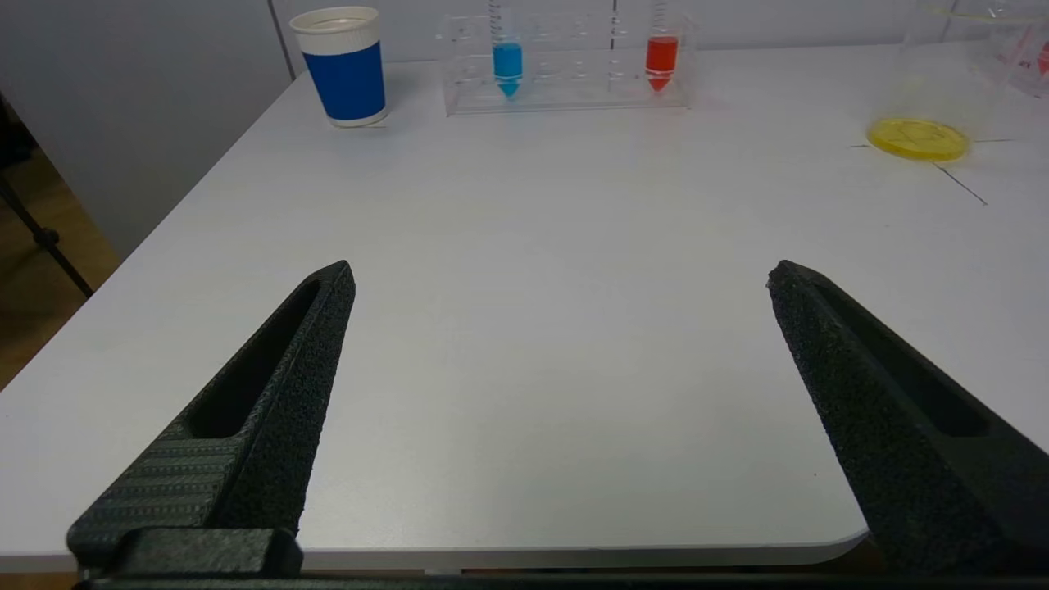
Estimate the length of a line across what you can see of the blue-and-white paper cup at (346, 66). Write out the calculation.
Actual size ≈ 6.5 cm
Edge pixels: (309, 70), (381, 63)
Size in pixels = √((381 - 309)² + (70 - 63)²) = 72 px
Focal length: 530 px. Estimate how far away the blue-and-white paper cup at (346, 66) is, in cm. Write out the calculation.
Depth = focal length · actual size / size in pixels = 530 · 6.5 / 72 = 47.8 cm
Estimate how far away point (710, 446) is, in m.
0.24
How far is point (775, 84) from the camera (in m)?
0.57
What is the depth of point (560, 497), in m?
0.22
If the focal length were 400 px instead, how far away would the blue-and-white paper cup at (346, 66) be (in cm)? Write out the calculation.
Depth = focal length · actual size / size in pixels = 400 · 6.5 / 72 = 36.1 cm
